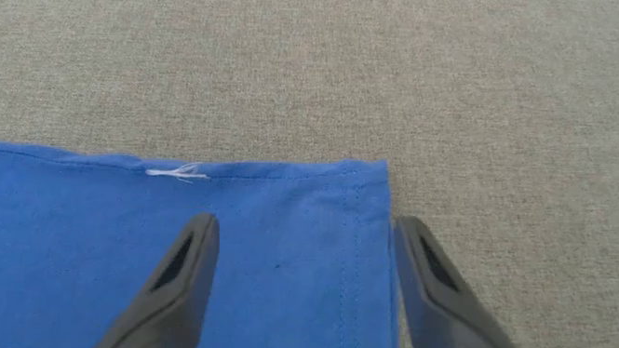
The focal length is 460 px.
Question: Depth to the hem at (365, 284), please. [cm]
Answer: approximately 17.3 cm

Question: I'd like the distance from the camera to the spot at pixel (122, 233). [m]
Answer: approximately 0.178 m

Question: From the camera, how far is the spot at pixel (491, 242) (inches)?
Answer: approximately 7.4 in

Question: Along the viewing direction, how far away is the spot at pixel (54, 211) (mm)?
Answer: approximately 181 mm

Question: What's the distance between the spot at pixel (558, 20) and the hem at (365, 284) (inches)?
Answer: approximately 8.8 in

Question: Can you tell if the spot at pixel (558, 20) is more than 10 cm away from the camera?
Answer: yep

